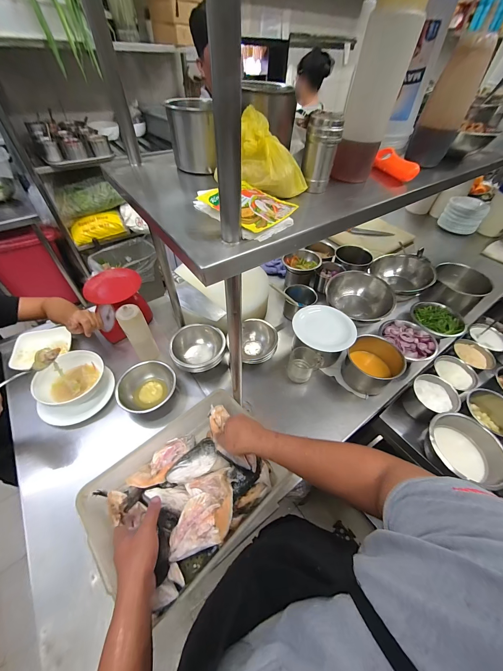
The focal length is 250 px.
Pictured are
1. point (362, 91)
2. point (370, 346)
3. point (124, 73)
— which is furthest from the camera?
point (124, 73)

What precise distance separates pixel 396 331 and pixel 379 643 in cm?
77.7

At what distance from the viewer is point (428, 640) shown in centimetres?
14.9

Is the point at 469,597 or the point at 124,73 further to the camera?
the point at 124,73

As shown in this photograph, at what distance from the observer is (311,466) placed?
0.387m

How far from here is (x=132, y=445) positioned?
2.166 feet

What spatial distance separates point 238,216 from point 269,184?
117 mm

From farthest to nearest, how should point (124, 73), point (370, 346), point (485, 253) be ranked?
point (124, 73), point (485, 253), point (370, 346)

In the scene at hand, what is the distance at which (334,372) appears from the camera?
77.5 cm

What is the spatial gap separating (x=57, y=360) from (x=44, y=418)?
148 mm

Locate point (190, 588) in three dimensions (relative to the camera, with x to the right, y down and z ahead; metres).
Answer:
(-0.099, 0.411, 0.403)

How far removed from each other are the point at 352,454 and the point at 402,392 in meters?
0.486

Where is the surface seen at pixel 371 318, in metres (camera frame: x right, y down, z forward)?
(0.424, -0.059, 0.877)

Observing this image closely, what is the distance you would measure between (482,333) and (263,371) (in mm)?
771

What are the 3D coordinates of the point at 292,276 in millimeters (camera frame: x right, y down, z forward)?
(172, -247, 1031)

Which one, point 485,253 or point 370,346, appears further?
point 485,253

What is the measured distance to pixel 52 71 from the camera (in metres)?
1.403

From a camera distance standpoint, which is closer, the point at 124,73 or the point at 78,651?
the point at 78,651

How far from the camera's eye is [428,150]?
51.3cm

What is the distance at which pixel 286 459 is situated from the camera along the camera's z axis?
40.9 cm

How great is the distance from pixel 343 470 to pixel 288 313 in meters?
0.618

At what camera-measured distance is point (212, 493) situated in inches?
18.66

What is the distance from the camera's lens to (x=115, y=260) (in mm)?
1736
